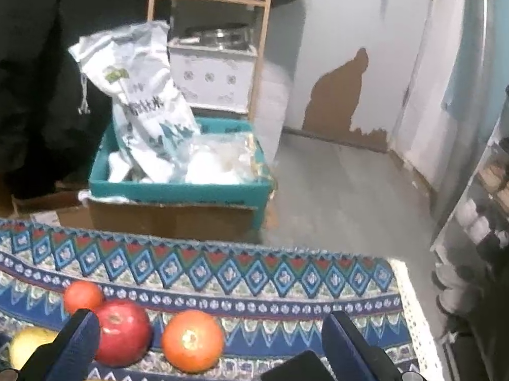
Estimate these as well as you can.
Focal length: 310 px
Question: If you push the apple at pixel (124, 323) toward the centre of the photo, on which side of it are you, right or left?
Answer: Left.

Question: If the left and right halves of the photo were swapped, would the apple end up in the right half?
Answer: Yes.

